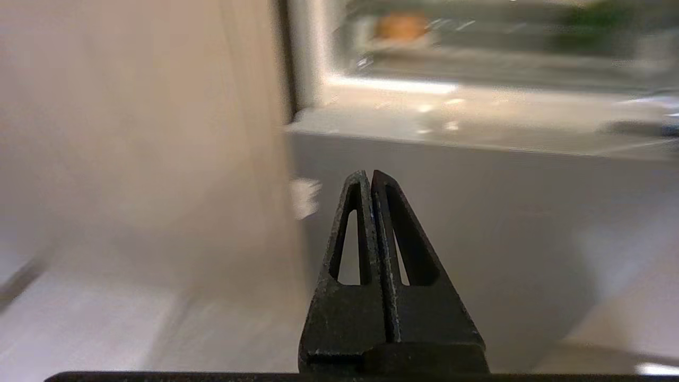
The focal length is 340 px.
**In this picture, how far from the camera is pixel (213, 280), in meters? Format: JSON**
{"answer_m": 1.088}

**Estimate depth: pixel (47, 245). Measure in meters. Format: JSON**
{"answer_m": 1.111}

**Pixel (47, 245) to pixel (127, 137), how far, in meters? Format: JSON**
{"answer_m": 0.720}

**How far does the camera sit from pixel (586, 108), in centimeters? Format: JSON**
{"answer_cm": 48.2}

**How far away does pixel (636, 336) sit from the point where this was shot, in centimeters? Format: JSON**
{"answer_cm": 93.0}

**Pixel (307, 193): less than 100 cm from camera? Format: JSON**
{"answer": true}

